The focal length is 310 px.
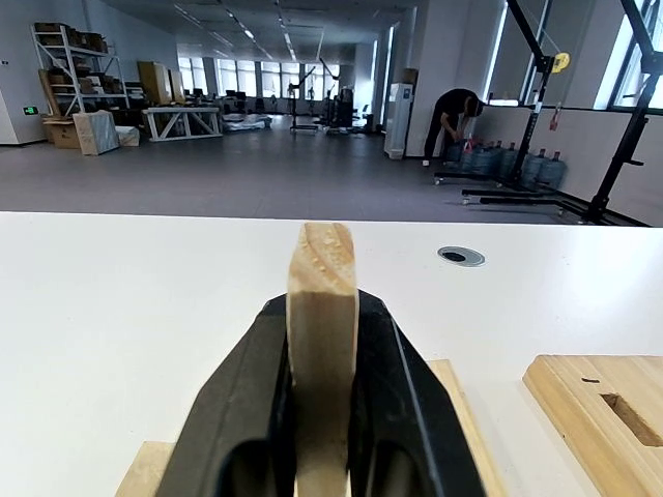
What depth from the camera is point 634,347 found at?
26.9 cm

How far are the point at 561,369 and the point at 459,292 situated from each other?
0.443 feet

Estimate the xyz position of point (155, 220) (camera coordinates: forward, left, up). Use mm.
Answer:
(470, 261, 76)

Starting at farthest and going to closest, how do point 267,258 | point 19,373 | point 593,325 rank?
point 267,258 > point 593,325 > point 19,373

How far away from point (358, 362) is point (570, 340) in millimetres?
295

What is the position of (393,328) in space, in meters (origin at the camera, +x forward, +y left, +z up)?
(0.072, -0.014, -0.013)

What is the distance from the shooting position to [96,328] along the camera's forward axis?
0.26 meters

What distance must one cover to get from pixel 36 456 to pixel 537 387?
30.7 cm

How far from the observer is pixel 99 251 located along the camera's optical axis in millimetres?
381

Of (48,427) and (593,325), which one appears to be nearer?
(48,427)

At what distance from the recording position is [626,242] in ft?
1.56

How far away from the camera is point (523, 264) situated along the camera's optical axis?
1.308 feet

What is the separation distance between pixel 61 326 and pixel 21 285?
0.339 feet

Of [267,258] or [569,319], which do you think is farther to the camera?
[267,258]

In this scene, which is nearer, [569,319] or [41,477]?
[41,477]

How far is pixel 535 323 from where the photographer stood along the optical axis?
29.3 centimetres

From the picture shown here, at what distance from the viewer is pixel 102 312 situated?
28.1 centimetres

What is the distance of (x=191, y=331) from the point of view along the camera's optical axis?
0.863 feet

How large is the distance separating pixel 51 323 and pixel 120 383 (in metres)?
0.11

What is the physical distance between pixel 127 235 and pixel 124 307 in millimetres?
178

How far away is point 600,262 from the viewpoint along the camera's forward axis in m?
0.41

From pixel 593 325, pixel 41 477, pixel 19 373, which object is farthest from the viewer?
pixel 593 325

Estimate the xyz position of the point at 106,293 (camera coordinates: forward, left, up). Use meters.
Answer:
(0.305, 0.217, -0.022)
